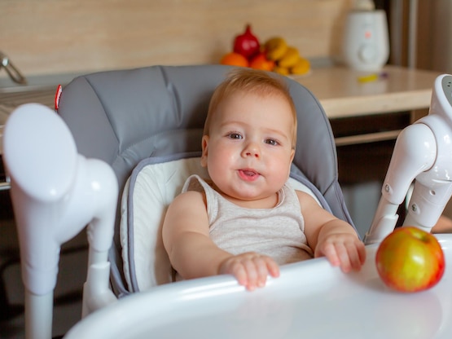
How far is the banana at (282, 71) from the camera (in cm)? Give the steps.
Edge pixels: (273, 68), (289, 72)
Physical size ≈ 5.3 cm
Size in the image = sqrt((289 - 273)^2 + (72 - 68)^2) = 16 px
Focal length ≈ 650 px
Distance = focal length * physical size / size in the image = 650 * 5.3 / 16 = 215.3 cm
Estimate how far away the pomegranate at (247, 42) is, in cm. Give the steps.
Edge pixels: (252, 31), (233, 51)
Physical size ≈ 9.2 cm
Size in the image = sqrt((252 - 233)^2 + (51 - 31)^2) = 28 px
Distance = focal length * physical size / size in the image = 650 * 9.2 / 28 = 213.6 cm
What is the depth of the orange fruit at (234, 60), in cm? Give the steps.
Edge pixels: (220, 60), (248, 63)
Physical size ≈ 9.3 cm
Size in the image = sqrt((248 - 220)^2 + (63 - 60)^2) = 28 px
Distance = focal length * physical size / size in the image = 650 * 9.3 / 28 = 215.9 cm
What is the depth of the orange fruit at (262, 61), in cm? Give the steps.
Edge pixels: (249, 63), (274, 63)
Physical size ≈ 8.1 cm
Size in the image = 274 - 249 = 25 px
Distance = focal length * physical size / size in the image = 650 * 8.1 / 25 = 210.6 cm
